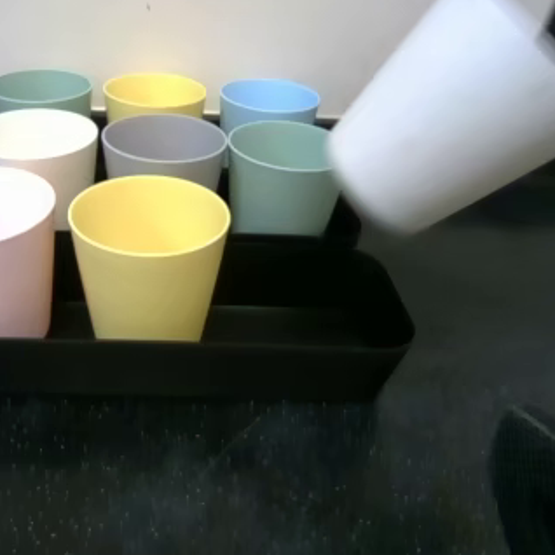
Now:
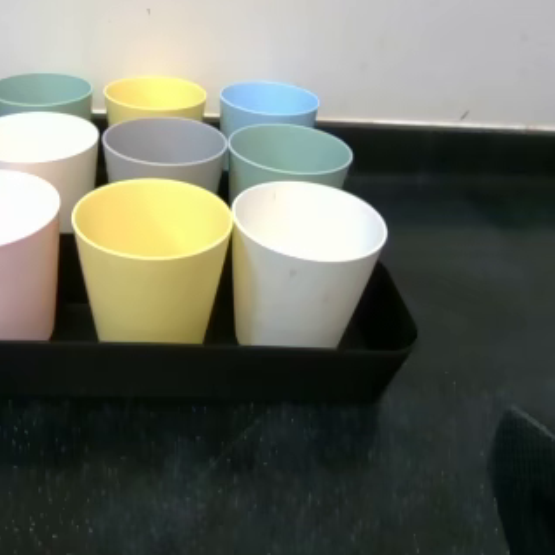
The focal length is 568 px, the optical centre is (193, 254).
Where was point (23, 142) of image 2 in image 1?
[22, 138]
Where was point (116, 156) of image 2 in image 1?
[114, 152]
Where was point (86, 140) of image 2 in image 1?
[85, 137]
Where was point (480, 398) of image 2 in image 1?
[481, 397]
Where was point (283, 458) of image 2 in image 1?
[283, 456]
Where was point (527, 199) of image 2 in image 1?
[528, 197]
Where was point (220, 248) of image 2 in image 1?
[218, 245]
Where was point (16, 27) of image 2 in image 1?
[15, 24]
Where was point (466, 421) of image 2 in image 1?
[467, 420]
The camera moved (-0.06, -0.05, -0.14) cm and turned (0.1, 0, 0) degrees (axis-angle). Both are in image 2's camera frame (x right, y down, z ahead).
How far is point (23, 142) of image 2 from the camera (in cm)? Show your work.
Same point in image 1: (22, 138)
Lens distortion: small
Without the rotation = (22, 138) rotated by (-0.1, 0, 0) degrees = (22, 139)
Shift in y = 139 − 142 = -3 px, too small to triangulate
Depth ≈ 35.7 cm
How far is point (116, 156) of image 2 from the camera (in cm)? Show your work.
Same point in image 1: (114, 152)
Lens distortion: small
Without the rotation = (114, 152) rotated by (-0.1, 0, 0) degrees = (114, 153)
Shift in y = 153 − 156 = -3 px, too small to triangulate
Depth ≈ 31.7 cm
